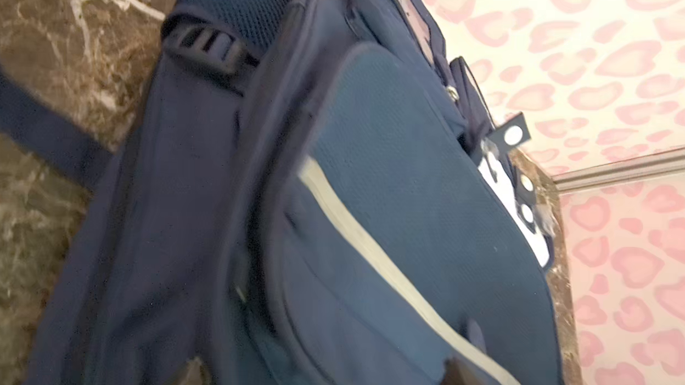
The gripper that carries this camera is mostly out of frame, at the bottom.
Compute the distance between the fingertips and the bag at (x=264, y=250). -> Roughly 5.1 cm.
